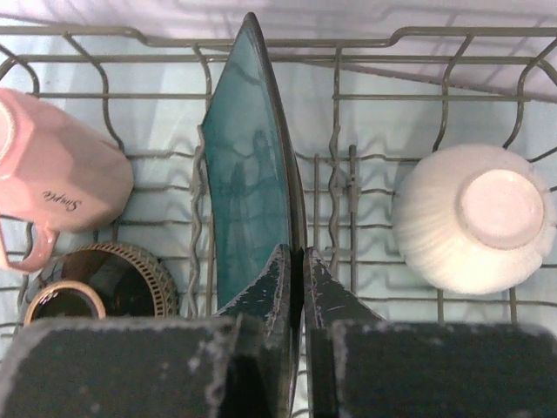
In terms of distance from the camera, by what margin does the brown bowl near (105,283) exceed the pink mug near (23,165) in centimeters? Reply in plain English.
The gap is 4.0 centimetres.
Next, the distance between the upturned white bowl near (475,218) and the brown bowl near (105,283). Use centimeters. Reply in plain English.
It's about 25.1 centimetres.
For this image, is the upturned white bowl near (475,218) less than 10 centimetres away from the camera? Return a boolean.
False
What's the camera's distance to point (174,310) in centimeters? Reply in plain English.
Approximately 29.6 centimetres.
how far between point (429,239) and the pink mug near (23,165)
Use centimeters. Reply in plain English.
Somewhere around 25.8 centimetres.
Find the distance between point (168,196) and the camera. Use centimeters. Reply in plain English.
I'd estimate 32.9 centimetres.
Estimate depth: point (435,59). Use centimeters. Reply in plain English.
It's roughly 27.6 centimetres from the lens.
